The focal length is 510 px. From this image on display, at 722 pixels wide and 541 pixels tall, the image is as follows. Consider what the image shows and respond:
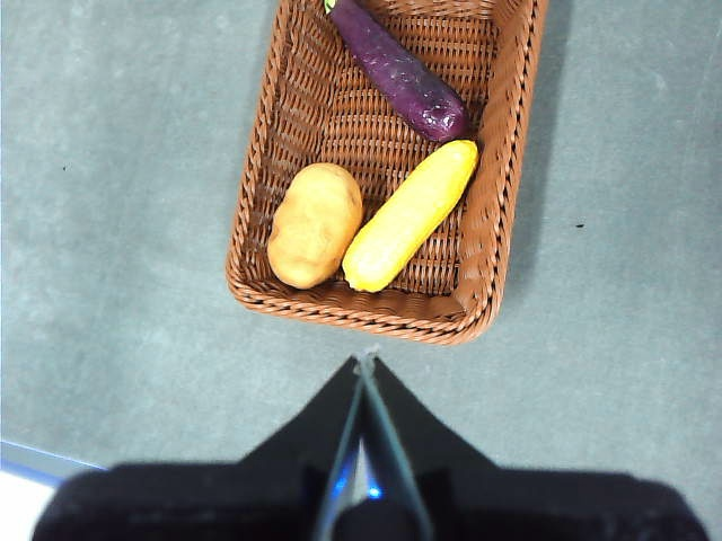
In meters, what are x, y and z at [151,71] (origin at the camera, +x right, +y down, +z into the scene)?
(-0.204, -0.185, 0.477)

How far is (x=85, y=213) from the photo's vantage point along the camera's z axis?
0.468 m

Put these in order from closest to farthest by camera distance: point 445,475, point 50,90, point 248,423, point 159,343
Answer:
point 445,475
point 248,423
point 159,343
point 50,90

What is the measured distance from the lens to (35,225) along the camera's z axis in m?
0.477

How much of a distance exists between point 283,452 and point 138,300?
40.7 cm

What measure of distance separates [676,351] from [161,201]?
1.394ft

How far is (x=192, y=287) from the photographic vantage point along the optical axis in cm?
43.5

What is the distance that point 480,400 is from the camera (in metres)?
0.372

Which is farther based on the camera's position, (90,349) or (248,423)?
(90,349)

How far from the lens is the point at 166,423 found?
42.0 cm

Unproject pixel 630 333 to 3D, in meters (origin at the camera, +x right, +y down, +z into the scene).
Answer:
(0.182, 0.045, 0.359)

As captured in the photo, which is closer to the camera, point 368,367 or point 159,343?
point 368,367

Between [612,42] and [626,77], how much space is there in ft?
0.102

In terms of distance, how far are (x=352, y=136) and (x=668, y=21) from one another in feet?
0.836

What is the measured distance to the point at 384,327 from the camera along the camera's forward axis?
1.082 ft

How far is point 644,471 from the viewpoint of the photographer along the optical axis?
0.344 m

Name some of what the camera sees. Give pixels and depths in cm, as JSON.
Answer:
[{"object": "dark purple eggplant", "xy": [397, 70], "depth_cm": 37.0}, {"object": "reddish-brown wicker basket", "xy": [505, 169], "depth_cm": 33.1}, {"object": "orange-brown potato", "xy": [315, 224], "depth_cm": 34.7}]

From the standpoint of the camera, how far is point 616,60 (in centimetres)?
39.0
